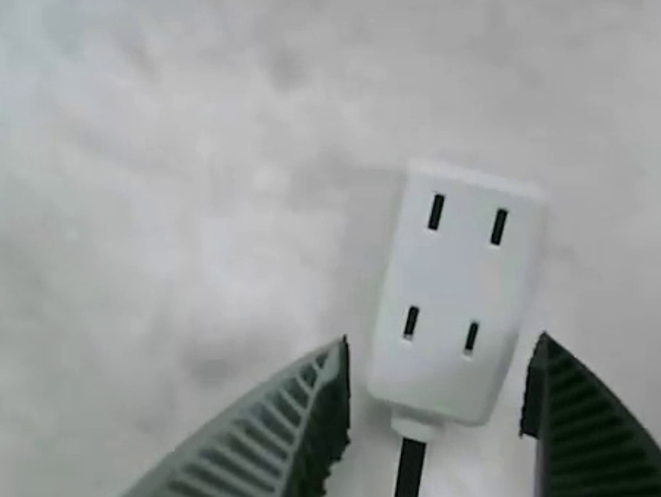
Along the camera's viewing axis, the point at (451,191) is 12cm out.
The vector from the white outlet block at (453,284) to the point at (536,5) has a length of 5cm.
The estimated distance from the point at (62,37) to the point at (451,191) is 8cm.
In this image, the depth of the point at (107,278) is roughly 15cm.
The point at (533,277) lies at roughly 13cm from the camera.
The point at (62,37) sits 14cm from the camera.
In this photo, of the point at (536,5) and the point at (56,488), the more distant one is the point at (56,488).
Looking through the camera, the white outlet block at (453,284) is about 12cm away.
